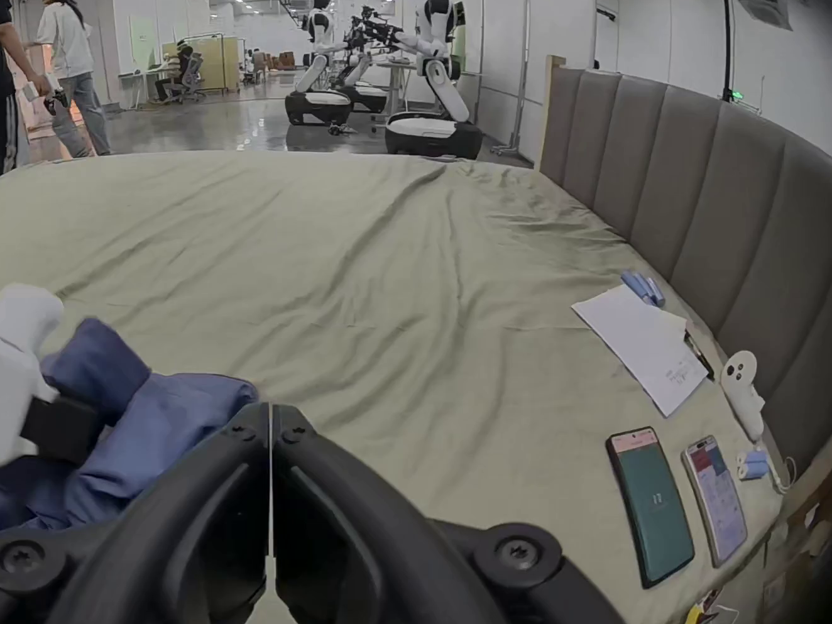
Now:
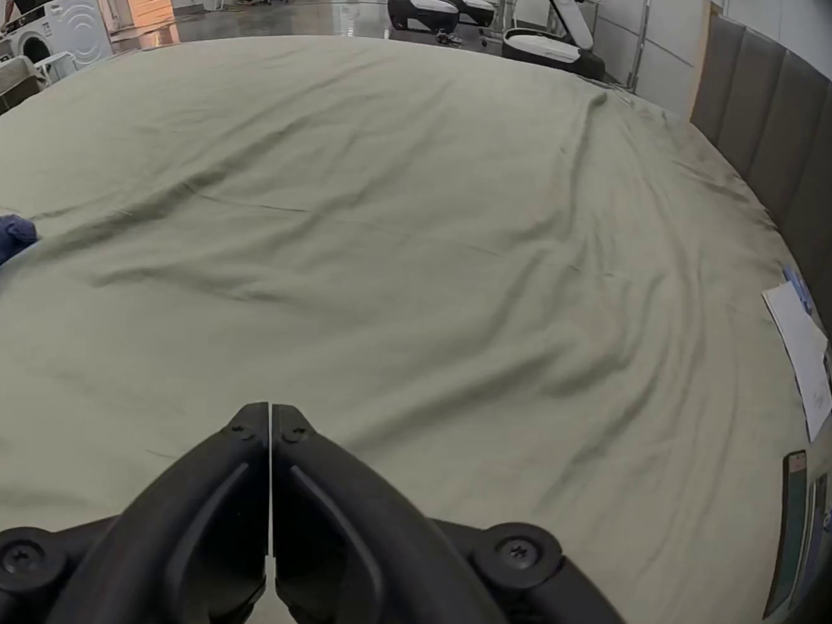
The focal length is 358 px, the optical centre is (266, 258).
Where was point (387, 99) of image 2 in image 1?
[222, 213]
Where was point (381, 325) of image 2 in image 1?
[161, 372]
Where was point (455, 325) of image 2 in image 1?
[209, 370]
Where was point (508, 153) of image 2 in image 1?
[302, 246]
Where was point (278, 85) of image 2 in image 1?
[145, 206]
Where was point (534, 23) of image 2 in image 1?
[424, 102]
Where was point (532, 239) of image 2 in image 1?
[290, 310]
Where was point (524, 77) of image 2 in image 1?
[361, 171]
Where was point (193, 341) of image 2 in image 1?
hidden
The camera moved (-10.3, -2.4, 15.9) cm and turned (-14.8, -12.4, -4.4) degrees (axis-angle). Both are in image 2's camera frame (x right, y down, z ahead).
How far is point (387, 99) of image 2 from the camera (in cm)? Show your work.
Same point in image 1: (222, 213)
Lens distortion: too large to triangulate
Depth ≈ 46.6 cm
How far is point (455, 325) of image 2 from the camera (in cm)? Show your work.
Same point in image 1: (209, 370)
Lens distortion: too large to triangulate
Depth ≈ 20.1 cm
